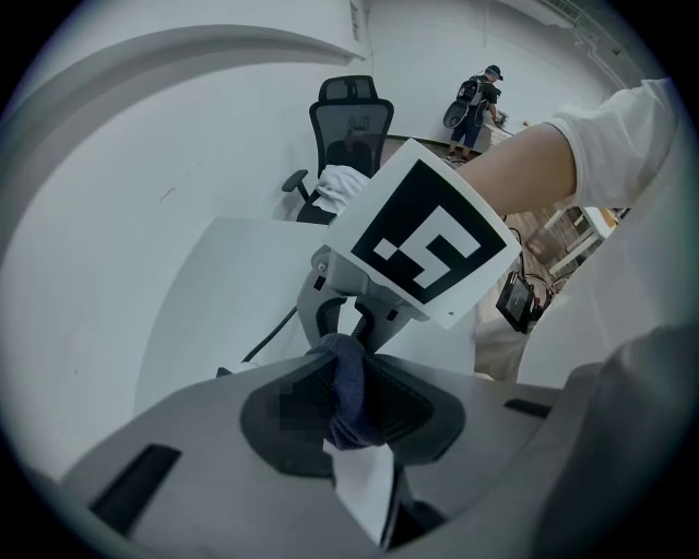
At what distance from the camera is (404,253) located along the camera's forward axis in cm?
7.9

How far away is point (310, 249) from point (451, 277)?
17.67 inches

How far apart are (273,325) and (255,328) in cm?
5.5

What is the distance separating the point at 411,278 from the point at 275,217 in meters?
1.154

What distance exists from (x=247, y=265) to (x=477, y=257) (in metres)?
0.561

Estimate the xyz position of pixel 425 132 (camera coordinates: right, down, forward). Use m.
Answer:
(1.396, -2.611, 2.230)

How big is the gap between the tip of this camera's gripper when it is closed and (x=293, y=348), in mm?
306

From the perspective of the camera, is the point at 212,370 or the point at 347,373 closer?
the point at 347,373

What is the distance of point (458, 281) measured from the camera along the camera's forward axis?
7.8 centimetres

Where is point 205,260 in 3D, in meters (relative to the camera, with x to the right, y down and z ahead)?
(-0.529, -0.064, 0.504)

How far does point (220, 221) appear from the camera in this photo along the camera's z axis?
1.948ft

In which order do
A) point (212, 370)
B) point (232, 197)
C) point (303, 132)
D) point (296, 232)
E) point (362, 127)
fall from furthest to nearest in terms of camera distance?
point (303, 132)
point (362, 127)
point (232, 197)
point (296, 232)
point (212, 370)

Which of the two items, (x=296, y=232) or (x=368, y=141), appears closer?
(x=296, y=232)

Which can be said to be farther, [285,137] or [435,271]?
[285,137]

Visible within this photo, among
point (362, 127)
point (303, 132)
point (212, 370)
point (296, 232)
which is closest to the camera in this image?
point (212, 370)

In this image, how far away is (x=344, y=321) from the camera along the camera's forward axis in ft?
1.258

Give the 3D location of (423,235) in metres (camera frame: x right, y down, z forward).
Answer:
(0.035, -0.020, 0.071)

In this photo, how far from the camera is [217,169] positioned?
537 mm

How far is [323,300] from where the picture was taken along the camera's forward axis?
13.3cm

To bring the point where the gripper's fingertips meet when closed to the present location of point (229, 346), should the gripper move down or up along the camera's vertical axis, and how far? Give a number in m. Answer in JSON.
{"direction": "down", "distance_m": 0.131}

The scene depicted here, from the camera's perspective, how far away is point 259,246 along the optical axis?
1.672 ft

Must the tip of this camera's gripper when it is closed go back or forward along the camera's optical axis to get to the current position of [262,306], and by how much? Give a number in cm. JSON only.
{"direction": "forward", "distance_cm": 30.3}

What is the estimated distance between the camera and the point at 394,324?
136 mm

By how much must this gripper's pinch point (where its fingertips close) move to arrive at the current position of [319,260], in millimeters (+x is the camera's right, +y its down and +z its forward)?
(-29, -66, 11)

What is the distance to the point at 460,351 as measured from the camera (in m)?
0.321

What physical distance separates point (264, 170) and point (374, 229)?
3.523ft

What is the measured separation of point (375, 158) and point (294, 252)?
2.901 ft
